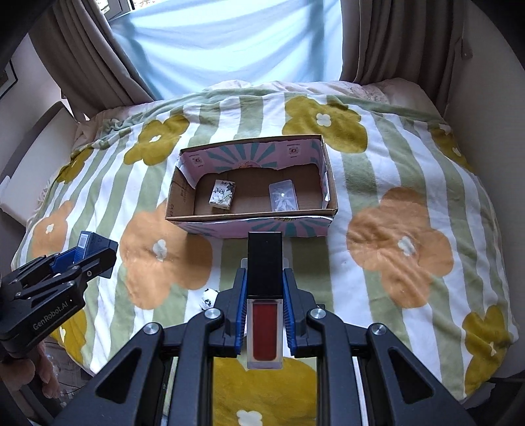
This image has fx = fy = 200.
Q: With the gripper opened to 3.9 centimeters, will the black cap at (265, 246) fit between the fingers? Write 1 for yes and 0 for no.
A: 1
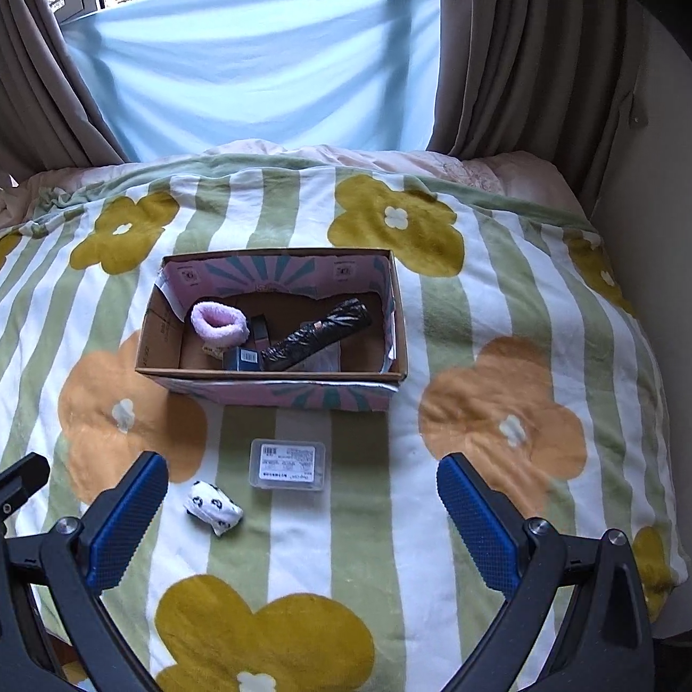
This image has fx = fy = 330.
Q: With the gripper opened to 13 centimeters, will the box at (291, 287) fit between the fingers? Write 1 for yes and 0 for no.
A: 0
